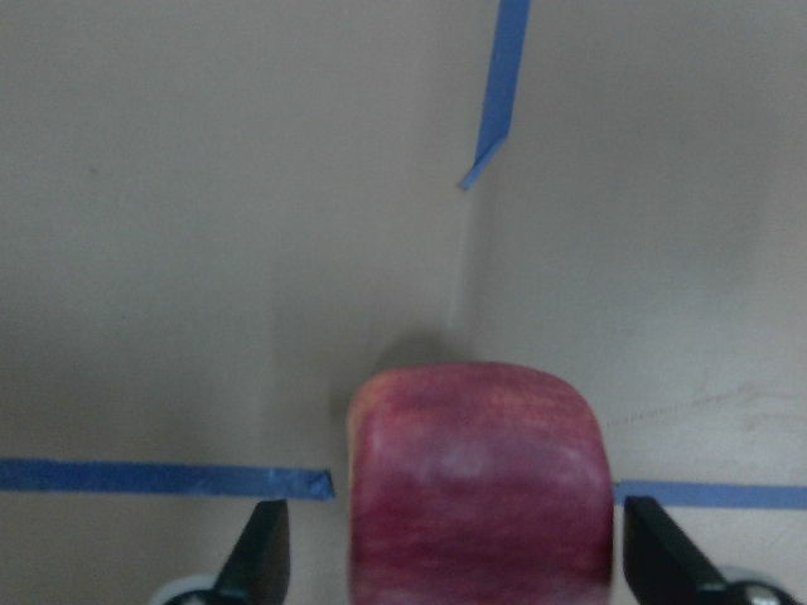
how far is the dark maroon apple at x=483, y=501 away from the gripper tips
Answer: 2.1 centimeters
